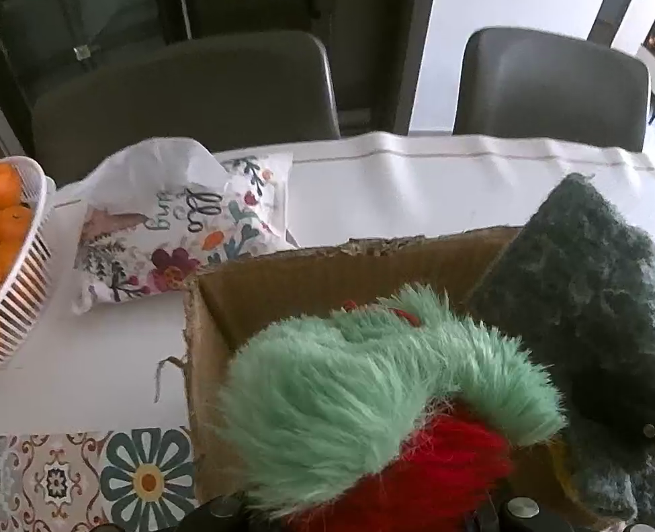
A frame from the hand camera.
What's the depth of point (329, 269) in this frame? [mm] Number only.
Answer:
196
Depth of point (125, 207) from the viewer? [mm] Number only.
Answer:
322
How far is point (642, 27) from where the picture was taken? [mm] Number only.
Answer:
1722
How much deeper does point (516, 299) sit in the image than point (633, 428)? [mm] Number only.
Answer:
34
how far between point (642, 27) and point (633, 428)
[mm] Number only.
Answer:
2946
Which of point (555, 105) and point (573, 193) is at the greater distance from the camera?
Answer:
point (555, 105)
